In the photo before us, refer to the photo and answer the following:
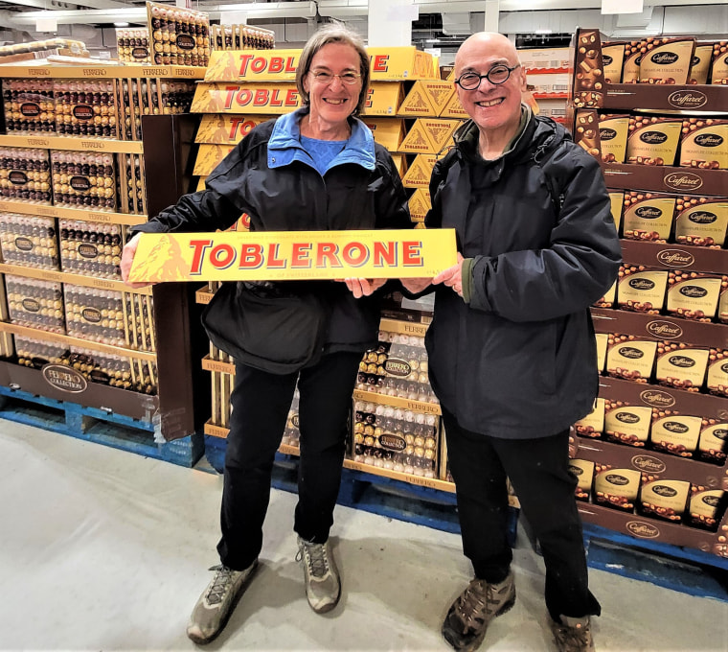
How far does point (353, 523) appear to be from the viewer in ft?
9.29

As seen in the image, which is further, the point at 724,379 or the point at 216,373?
the point at 216,373

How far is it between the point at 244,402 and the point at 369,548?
41.9 inches

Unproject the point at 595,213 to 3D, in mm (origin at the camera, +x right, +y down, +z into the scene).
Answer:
(619, -301, 1537)

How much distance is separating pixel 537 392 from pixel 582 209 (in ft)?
1.75

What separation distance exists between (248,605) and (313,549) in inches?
12.9

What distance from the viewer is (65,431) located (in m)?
3.52

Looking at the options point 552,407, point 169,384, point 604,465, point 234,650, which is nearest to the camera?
point 552,407

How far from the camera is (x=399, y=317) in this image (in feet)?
8.84

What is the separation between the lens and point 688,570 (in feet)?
8.33

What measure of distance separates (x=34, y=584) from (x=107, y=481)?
738mm

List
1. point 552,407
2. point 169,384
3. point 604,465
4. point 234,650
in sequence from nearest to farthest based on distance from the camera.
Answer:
point 552,407 < point 234,650 < point 604,465 < point 169,384

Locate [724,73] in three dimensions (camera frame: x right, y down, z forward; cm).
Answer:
(132, -92, 211)

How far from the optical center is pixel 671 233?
2.23m

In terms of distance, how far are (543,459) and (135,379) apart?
95.9 inches

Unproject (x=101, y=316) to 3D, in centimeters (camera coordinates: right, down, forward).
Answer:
(-150, -5, 328)

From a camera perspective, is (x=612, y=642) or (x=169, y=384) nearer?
(x=612, y=642)

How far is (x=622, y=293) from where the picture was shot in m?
2.31

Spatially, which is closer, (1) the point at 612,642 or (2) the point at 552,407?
(2) the point at 552,407

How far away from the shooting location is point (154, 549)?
8.57ft

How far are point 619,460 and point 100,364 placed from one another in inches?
112

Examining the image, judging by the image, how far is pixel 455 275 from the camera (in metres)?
1.66

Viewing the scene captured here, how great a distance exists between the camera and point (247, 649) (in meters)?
2.12
